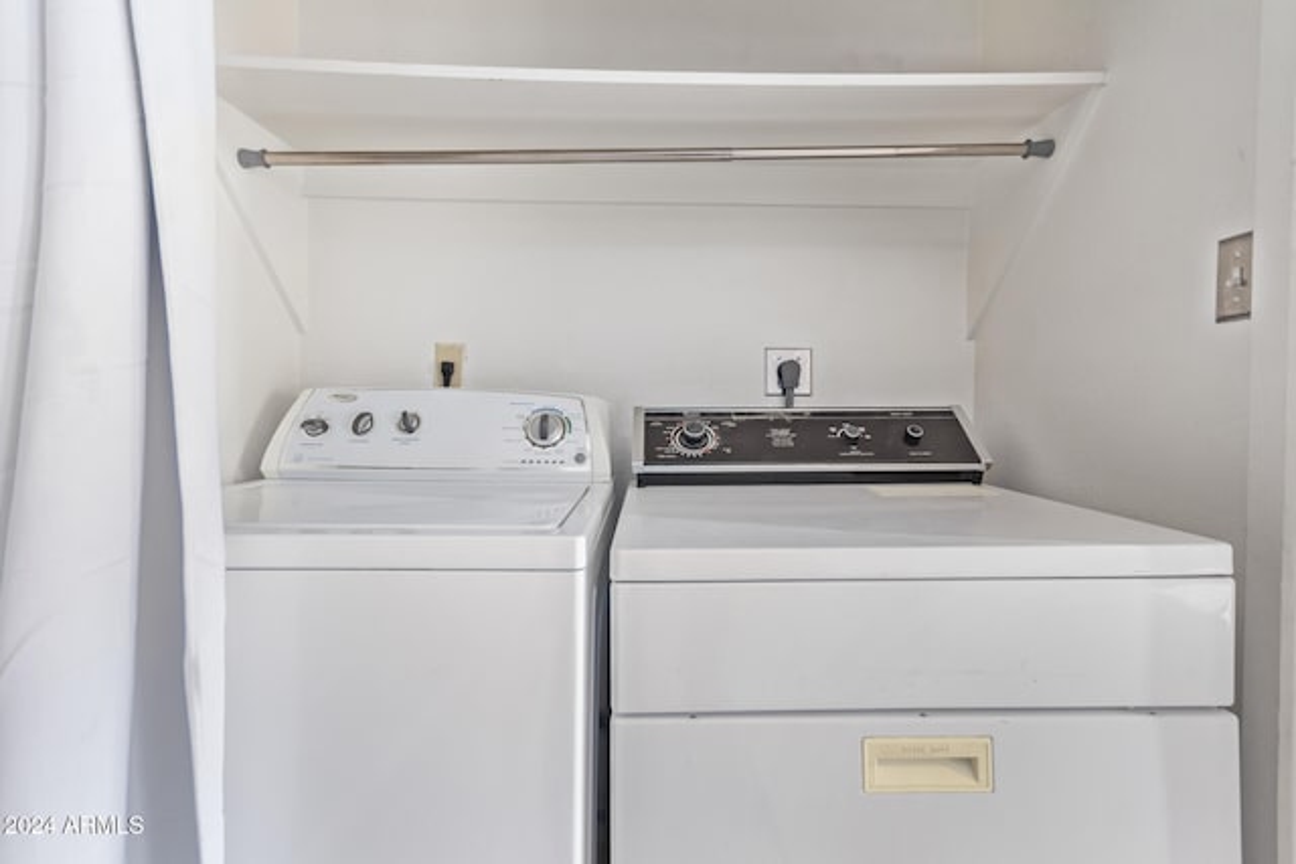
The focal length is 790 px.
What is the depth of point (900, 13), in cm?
169.9
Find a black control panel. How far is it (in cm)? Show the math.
Pixel: (804, 448)
Edge pixels: (634, 444), (987, 460)
Size in pixels = sqrt((987 - 634)**2 + (460 - 444)**2) = 353 px
Real size ~ 67.1 cm
Distance from the camera = focal length * real size / size in pixels = 790 * 67.1 / 353 = 150.2 cm
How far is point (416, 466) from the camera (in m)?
1.409
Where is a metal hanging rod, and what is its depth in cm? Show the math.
Pixel: (622, 152)
Edge pixels: (239, 158), (1054, 146)
Size in pixels = sqrt((1054 - 239)**2 + (158 - 146)**2) = 815 px
Real size ~ 145.5 cm
Distance from the camera = focal length * real size / size in pixels = 790 * 145.5 / 815 = 141.0 cm
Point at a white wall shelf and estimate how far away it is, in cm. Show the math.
Pixel: (632, 106)
Edge pixels: (225, 94), (1100, 81)
Size in pixels = sqrt((1100 - 225)**2 + (94 - 81)**2) = 875 px
Real size ~ 153.9 cm
Distance from the camera = focal length * real size / size in pixels = 790 * 153.9 / 875 = 138.9 cm
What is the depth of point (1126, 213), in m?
1.233
